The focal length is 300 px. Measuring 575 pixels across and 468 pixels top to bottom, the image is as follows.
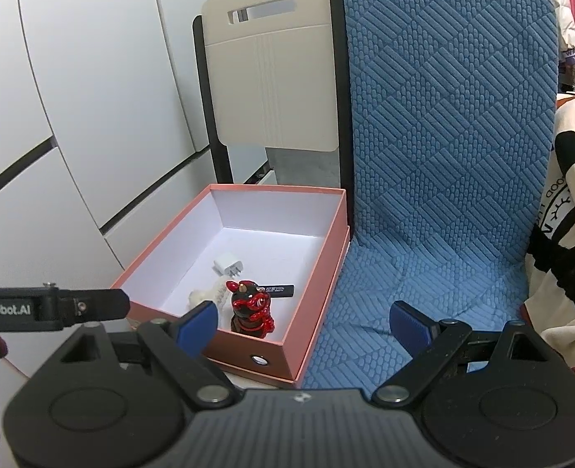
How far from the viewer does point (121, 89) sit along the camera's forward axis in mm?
559

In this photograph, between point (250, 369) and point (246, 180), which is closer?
point (250, 369)

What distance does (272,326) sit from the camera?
0.465m

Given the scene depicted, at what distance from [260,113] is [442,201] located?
1.278ft

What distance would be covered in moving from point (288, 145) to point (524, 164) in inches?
17.42

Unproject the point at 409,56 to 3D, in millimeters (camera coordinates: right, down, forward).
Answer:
(185, -274, 387)

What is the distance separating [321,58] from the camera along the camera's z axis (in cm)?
45.6

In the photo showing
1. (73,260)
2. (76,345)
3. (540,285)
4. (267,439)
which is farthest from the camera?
(73,260)

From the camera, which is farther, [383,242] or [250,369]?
[383,242]

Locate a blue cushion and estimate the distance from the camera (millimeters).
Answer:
(444,141), 435 millimeters

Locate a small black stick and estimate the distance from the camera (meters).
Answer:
(279, 290), 0.524 meters

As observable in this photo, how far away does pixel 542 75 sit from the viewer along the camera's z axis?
11.37 inches

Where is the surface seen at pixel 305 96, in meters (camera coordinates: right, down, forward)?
(0.031, -0.248, 0.510)

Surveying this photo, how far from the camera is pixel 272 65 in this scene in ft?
1.667

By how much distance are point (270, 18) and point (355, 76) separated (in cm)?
20.1

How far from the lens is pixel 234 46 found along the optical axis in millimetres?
522

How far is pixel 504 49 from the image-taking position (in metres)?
0.305

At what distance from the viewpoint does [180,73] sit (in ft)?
2.271

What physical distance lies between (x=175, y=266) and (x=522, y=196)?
0.666m
